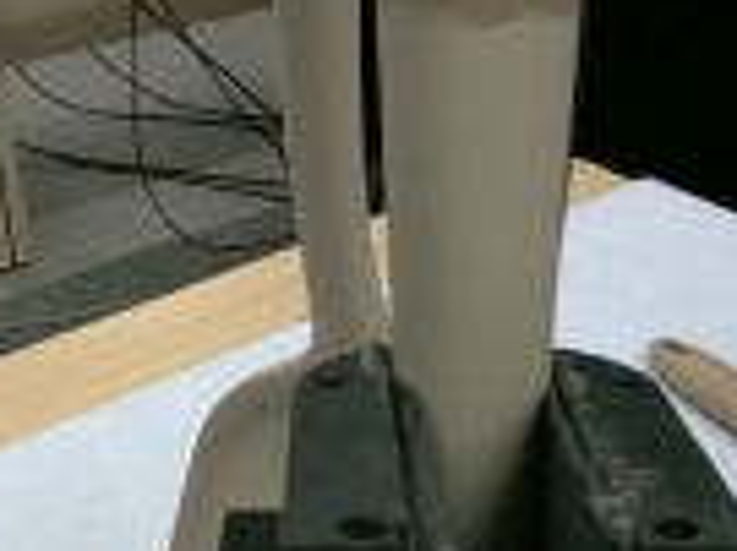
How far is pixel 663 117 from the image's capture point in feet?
4.89

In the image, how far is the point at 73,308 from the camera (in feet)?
5.89

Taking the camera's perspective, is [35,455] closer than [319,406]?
No

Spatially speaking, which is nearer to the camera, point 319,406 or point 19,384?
point 319,406

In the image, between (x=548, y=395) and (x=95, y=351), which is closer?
(x=548, y=395)

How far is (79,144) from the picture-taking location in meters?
2.25

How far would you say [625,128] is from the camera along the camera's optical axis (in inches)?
60.65

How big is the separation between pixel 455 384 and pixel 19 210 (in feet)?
6.04

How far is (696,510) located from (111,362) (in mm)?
489

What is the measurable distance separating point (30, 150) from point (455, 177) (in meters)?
2.25

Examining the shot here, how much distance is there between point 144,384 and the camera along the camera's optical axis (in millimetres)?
529

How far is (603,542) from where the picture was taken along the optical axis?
79mm

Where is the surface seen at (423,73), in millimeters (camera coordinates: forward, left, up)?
(86, -4, 14)

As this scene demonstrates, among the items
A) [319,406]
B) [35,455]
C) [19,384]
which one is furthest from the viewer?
[19,384]

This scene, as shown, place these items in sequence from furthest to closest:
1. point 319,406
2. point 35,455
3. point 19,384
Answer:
1. point 19,384
2. point 35,455
3. point 319,406

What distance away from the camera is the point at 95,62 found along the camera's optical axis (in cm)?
227.7

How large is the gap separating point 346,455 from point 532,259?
21 millimetres

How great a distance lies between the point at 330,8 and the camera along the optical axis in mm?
150

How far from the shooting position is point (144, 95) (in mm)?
2231

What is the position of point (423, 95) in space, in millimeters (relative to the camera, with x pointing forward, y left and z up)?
(87, -4, 13)

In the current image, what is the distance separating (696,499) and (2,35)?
174.6 centimetres

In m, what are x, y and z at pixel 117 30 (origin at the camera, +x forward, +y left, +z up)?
(1.812, 0.376, 0.366)
